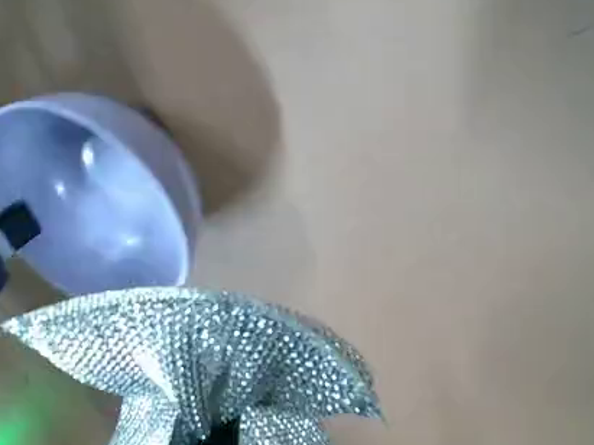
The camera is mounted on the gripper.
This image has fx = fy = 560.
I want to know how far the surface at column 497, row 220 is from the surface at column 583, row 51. approx 9.2 cm
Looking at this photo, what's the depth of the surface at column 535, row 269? 31.3 cm or so.
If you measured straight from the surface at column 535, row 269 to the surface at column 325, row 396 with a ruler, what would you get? 21.3 cm
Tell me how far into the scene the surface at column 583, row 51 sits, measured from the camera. Roughly 24.2 cm.
